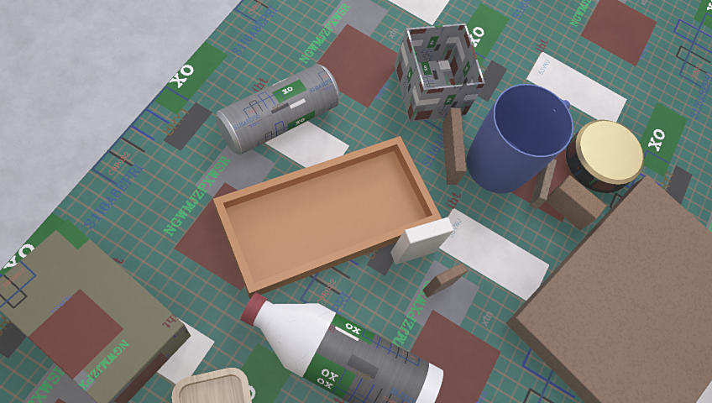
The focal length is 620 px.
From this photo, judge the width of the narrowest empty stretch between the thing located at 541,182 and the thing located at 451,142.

Approximately 8.9 centimetres.

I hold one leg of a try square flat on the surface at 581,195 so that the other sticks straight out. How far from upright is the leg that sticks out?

Approximately 0°.

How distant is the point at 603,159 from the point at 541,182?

Approximately 8.0 centimetres.

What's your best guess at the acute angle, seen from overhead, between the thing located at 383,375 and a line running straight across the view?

Approximately 27°.

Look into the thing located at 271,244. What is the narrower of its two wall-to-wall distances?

Approximately 9.2 centimetres.

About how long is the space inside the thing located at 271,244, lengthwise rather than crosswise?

Approximately 20.4 centimetres.

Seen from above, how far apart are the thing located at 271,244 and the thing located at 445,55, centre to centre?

Approximately 21.4 centimetres.

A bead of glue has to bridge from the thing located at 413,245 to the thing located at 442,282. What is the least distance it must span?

Approximately 3.0 centimetres.

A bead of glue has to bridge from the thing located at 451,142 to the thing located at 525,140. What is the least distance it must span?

Approximately 1.1 centimetres.

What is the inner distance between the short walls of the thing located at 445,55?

Approximately 7.8 centimetres.

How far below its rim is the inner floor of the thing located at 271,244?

Approximately 1.7 centimetres.

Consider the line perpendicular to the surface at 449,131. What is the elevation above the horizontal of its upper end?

Approximately 2°.

